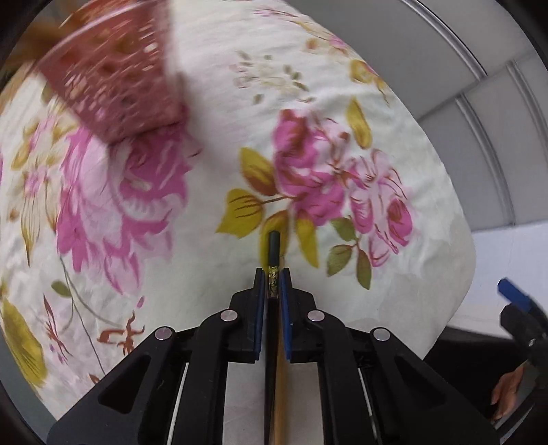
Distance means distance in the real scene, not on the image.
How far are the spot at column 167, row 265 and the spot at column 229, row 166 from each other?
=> approx 6.9 cm
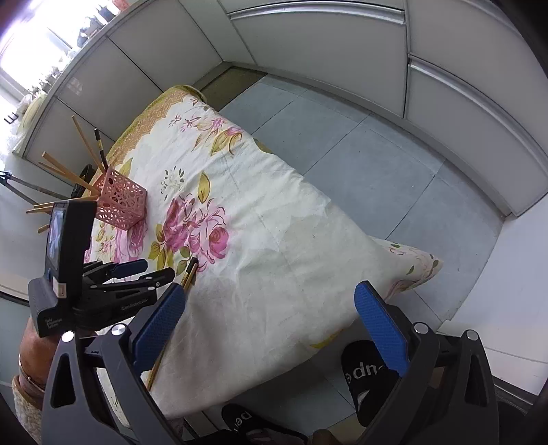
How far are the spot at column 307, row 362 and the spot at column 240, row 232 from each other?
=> approx 40.6 cm
